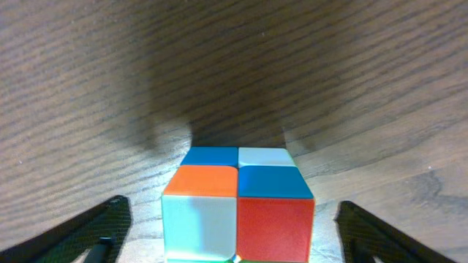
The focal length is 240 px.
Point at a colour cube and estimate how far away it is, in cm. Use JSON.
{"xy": [238, 197], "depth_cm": 7.3}
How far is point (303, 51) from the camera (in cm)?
11.1
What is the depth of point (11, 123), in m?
0.125
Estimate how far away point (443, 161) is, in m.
0.120
